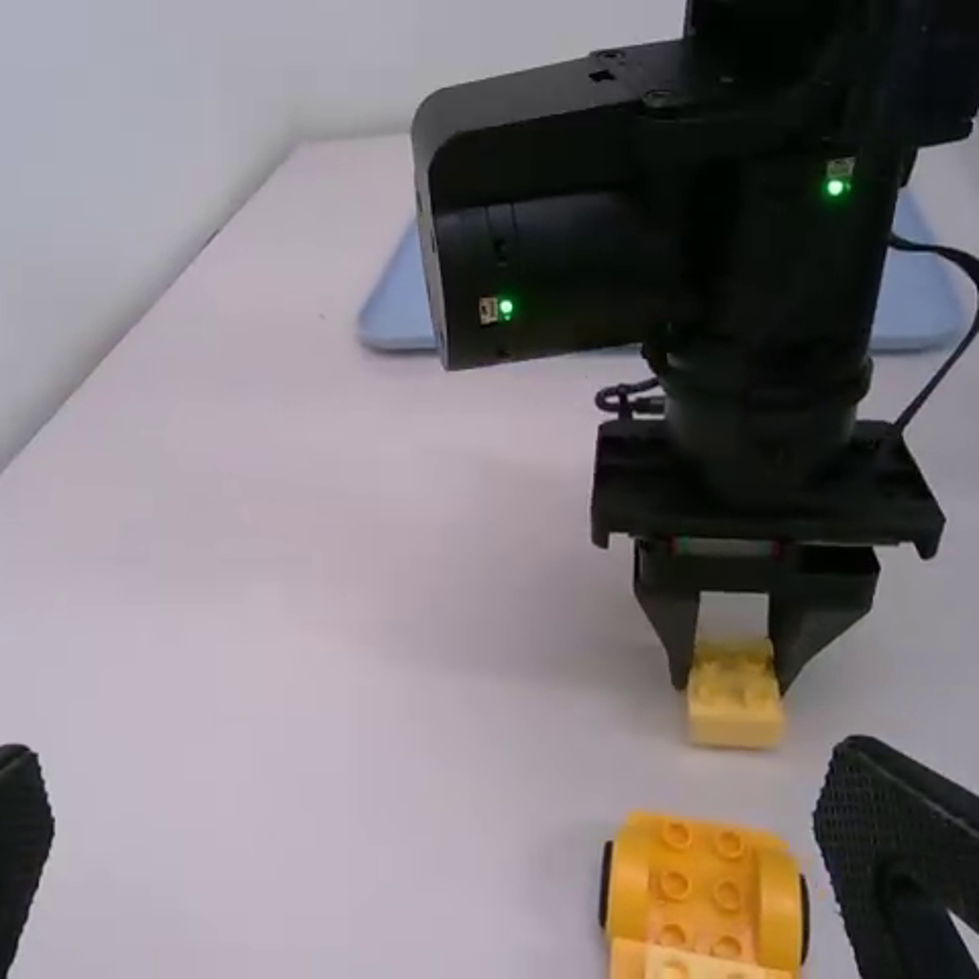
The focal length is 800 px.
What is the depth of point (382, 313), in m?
0.59
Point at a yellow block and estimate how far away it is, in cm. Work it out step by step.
Pixel: (733, 692)
Endpoints: (736, 643), (736, 747)
Span in pixels = 747 - 643 = 104 px
Real span: about 3.9 cm
Depth = focal length * real span / span in pixels = 800 * 3.9 / 104 = 30.0 cm
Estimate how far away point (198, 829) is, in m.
0.31
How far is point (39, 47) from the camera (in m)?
0.56
